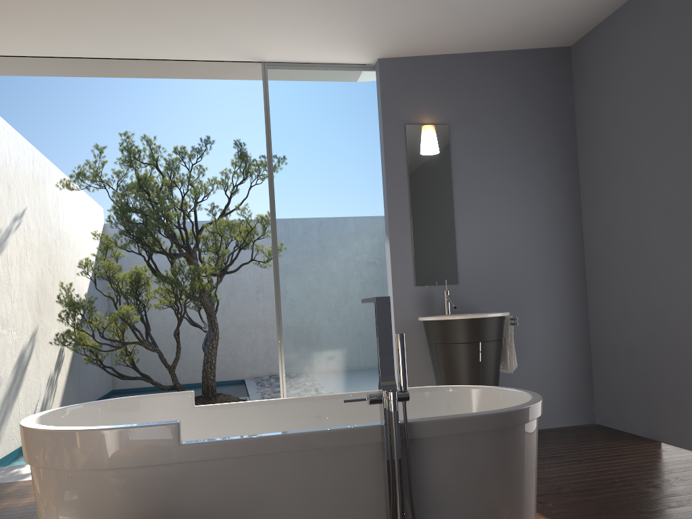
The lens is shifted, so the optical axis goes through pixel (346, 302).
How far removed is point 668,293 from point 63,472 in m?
3.80

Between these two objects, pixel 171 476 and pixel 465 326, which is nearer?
pixel 171 476

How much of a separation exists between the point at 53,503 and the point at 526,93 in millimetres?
4490

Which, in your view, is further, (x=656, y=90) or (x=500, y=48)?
(x=500, y=48)

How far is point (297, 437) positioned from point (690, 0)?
12.1ft

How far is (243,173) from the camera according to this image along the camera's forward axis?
22.7ft

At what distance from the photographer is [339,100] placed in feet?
15.5

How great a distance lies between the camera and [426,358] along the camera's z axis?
184 inches

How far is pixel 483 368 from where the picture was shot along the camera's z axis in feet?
13.4

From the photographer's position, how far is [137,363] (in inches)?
391

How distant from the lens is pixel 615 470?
11.8 feet

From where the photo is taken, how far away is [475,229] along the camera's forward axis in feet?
15.7

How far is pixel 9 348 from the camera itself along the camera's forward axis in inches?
209

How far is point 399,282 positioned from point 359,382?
2.78 ft

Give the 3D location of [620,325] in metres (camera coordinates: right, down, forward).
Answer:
(2.10, 0.17, 4.56)

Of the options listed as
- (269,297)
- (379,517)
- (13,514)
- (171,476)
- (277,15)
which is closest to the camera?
(171,476)

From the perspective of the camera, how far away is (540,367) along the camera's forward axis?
15.9ft

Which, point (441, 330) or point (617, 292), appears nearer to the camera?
point (441, 330)

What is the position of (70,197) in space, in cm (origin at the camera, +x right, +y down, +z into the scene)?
(-359, -137, 778)

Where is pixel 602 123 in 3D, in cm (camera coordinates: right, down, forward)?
(199, -139, 464)

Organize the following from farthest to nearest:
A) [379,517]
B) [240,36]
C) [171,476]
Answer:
[240,36] > [379,517] > [171,476]

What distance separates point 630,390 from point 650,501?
5.40ft

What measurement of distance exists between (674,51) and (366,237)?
2.42 m
